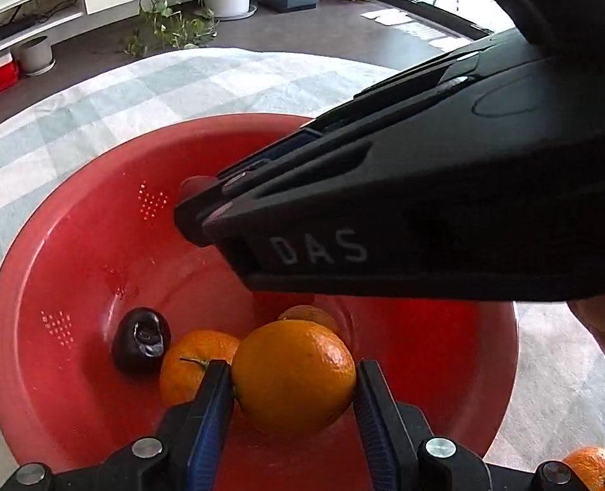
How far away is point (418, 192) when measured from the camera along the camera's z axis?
0.143ft

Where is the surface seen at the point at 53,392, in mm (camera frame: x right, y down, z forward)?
(-86, 50, 111)

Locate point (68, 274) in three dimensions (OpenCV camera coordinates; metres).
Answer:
(-0.100, 0.011, 0.149)

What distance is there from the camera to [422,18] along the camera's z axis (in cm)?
207.1

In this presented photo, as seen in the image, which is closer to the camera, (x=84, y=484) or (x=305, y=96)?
(x=84, y=484)

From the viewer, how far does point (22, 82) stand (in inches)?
53.99

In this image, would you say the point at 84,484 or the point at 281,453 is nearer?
the point at 84,484

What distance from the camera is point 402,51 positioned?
163.5 cm

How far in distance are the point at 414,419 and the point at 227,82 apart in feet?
1.07

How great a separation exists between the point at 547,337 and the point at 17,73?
6.795 ft

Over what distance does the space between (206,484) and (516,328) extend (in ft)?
0.36

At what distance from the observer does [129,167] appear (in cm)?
17.5

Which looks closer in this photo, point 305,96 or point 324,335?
point 324,335

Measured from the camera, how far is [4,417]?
0.09 m

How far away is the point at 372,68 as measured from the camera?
37.7cm

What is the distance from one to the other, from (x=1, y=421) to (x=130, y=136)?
0.24 m

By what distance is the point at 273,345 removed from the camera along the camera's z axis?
0.346 ft
